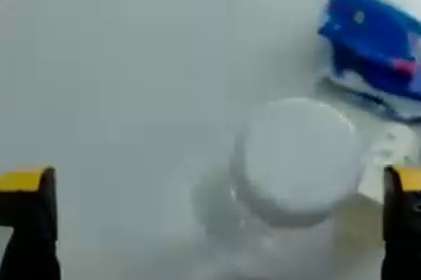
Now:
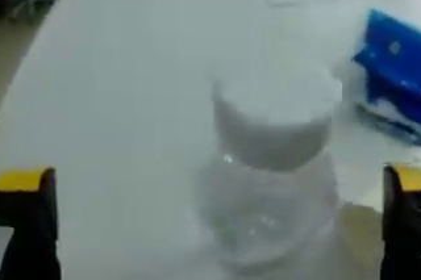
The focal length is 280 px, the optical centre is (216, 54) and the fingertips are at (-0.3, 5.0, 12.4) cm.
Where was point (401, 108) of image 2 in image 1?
[368, 78]
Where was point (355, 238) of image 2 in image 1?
[341, 216]
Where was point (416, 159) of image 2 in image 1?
[390, 137]
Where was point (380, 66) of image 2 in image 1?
[345, 37]
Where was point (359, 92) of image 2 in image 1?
[326, 64]
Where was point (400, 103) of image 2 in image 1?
[366, 73]
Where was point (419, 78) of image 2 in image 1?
[383, 47]
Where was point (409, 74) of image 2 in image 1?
[374, 43]
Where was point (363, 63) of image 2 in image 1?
[328, 36]
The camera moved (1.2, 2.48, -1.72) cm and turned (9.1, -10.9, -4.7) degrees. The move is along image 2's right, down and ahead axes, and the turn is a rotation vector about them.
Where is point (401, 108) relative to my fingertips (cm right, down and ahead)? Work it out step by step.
Same point in image 1: (368, 78)
Lens distortion: too large to triangulate
Depth ≈ 24.5 cm
Right of the camera ≈ 19.7 cm
Down from the camera ≈ 5.8 cm
From the fingertips = (right, down, depth) - fingertips = (19.7, 5.8, 24.5) - (-0.3, 5.0, 12.4) = (20.0, 0.8, 12.1) cm
Between the fingers? no
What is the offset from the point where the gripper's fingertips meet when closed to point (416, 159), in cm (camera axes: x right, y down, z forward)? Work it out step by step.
Same point in image 1: (390, 137)
Lens distortion: large, but it mostly cancels out here
Corrected for the turn = (390, 137) rotated by (-9.1, 10.9, 4.7) degrees = (481, 227)
Shift in y = 227 - 159 = 68 px
Pixels from centre = 227 - 54 = 173 px
Depth = (focal length · move down - pixels from centre · move ahead) / shift = (280 · 2.48 - 173 · (-1.72)) / 68 = (694.4 - (-297.56)) / 68 = 991.96 / 68 = 14.6 cm
Right of the camera ≈ 13.8 cm
Down from the camera ≈ 7.3 cm
From the fingertips = (right, down, depth) - fingertips = (13.8, 7.3, 14.6) - (-0.3, 5.0, 12.4) = (14.1, 2.3, 2.2) cm
Between the fingers? no
